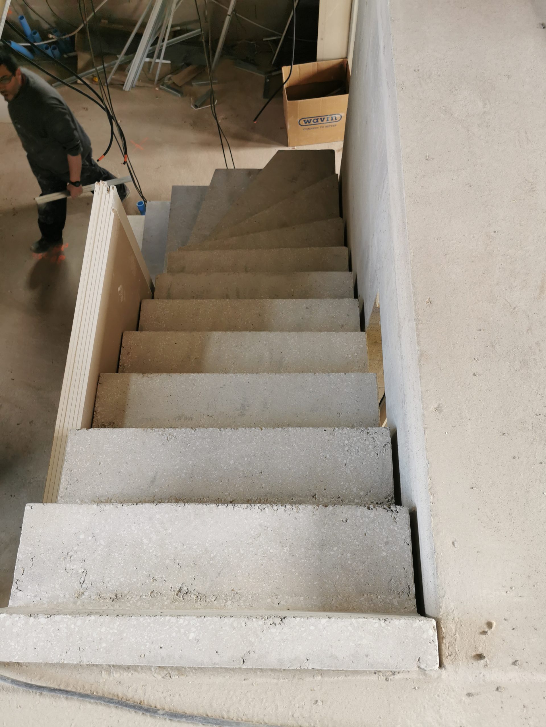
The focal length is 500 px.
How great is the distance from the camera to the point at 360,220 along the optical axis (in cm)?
281

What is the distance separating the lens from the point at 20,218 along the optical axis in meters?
4.74

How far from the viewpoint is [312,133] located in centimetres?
503

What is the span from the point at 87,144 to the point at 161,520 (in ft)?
12.6

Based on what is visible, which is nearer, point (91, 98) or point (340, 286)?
point (340, 286)

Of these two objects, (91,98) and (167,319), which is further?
(91,98)

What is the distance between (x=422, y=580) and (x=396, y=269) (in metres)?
0.96

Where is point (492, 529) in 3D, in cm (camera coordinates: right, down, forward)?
(56, 42, 128)

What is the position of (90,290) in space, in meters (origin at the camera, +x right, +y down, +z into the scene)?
(-0.78, -0.31, 2.14)

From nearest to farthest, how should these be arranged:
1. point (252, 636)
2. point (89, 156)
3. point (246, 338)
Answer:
point (252, 636) < point (246, 338) < point (89, 156)

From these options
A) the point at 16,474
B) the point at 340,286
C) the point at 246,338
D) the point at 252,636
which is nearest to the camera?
the point at 252,636

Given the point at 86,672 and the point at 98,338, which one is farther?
the point at 98,338

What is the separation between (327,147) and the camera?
5137mm

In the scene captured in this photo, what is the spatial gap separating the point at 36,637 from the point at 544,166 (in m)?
2.01

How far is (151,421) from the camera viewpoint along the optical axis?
2033mm

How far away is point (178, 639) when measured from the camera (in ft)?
3.94

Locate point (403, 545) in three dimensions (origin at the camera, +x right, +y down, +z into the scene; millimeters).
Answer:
(376, 523, 1445)

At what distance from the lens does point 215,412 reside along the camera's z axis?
6.65ft

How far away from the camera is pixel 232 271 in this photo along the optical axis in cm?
323

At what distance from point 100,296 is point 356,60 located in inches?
85.2

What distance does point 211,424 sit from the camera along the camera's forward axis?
6.64ft

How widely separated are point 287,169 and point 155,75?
8.16ft

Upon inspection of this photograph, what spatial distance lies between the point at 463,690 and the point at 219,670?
0.58 m
